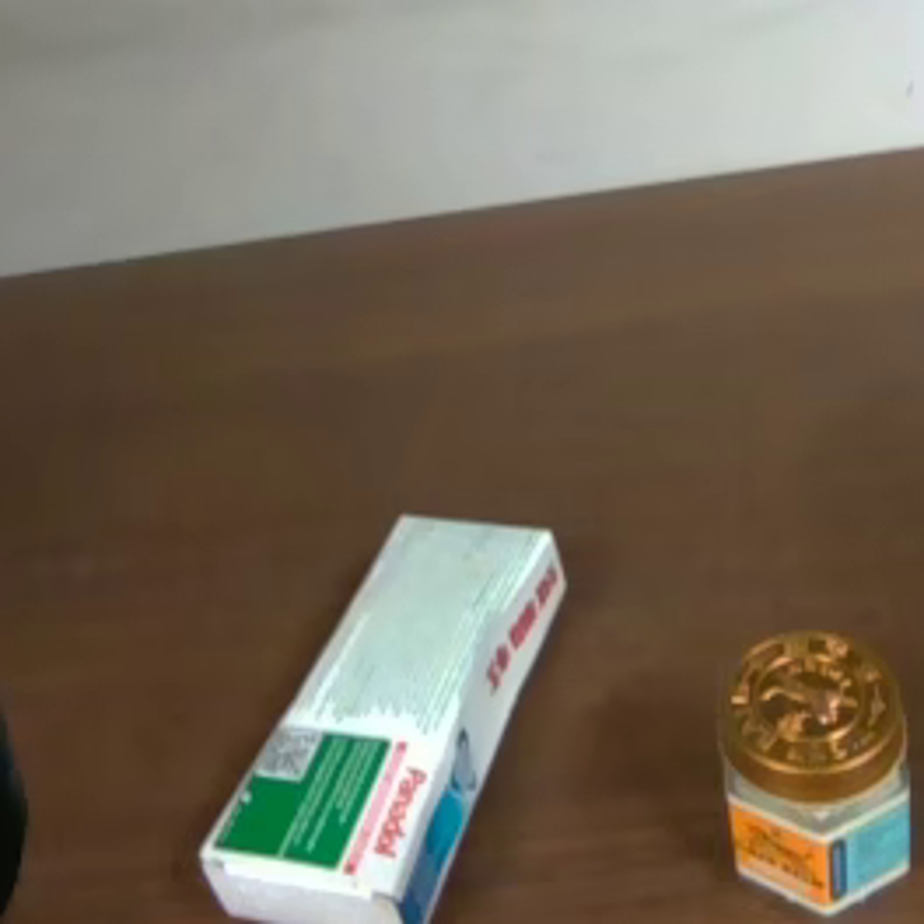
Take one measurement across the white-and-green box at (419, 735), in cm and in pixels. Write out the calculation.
Actual size ≈ 5.3 cm
Opposite edges: (301, 687), (492, 765)
Size in the image = sqrt((492 - 301)^2 + (765 - 687)^2) = 206 px
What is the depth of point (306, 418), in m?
0.47
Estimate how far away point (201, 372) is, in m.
0.52
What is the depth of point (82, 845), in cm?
30.0
